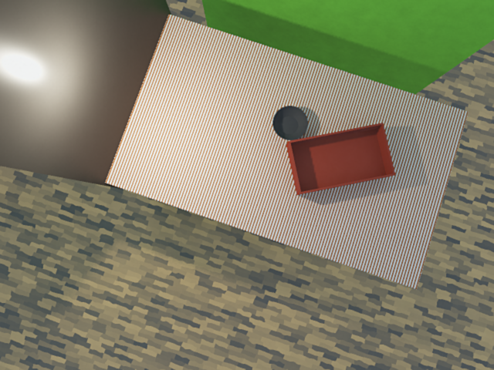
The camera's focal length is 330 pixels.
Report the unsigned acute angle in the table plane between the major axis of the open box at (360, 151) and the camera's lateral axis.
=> Roughly 11°
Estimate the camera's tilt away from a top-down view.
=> Roughly 5°
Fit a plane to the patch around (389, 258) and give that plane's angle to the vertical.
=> Roughly 90°
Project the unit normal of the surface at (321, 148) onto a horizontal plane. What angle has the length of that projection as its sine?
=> Roughly 0°
